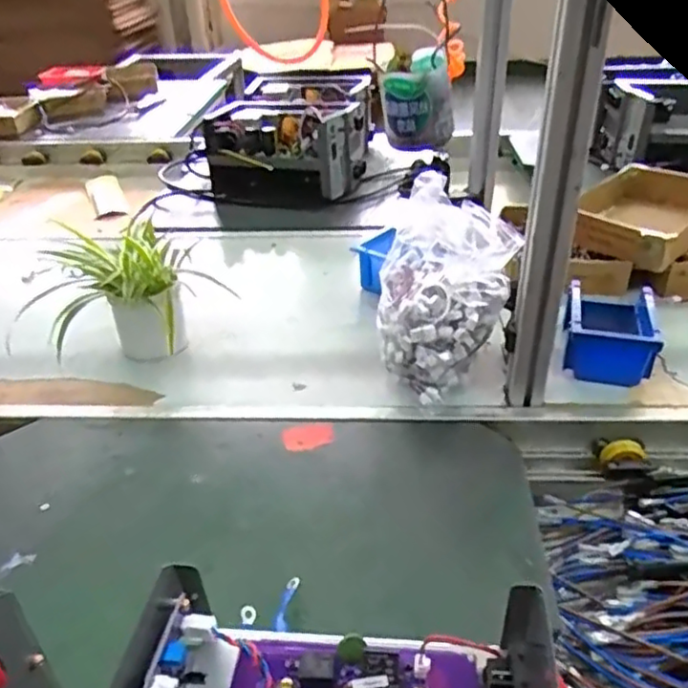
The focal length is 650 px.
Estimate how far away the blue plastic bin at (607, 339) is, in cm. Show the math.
Endpoints: (578, 280), (579, 380)
Physical size ≈ 12.5 cm
Size in pixels = √((579 − 578)² + (380 − 280)²) = 100 px
Depth = focal length × physical size ÷ size in pixels = 650 × 12.5 ÷ 100 = 81.2 cm
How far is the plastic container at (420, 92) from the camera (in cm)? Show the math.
Endpoints: (417, 49), (417, 150)
Physical size ≈ 8.8 cm
Size in pixels = 150 − 49 = 101 px
Depth = focal length × physical size ÷ size in pixels = 650 × 8.8 ÷ 101 = 56.6 cm
